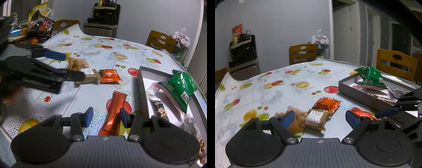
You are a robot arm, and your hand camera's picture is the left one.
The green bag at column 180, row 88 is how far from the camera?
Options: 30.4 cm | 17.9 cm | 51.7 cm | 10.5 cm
17.9 cm
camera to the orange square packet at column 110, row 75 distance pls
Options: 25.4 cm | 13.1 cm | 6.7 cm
25.4 cm
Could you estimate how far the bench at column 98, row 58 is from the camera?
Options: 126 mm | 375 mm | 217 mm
375 mm
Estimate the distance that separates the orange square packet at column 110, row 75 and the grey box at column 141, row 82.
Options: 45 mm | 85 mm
85 mm
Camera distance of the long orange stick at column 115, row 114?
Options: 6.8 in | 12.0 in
6.8 in
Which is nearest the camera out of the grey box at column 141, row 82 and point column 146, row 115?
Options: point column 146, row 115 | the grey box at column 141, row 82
point column 146, row 115
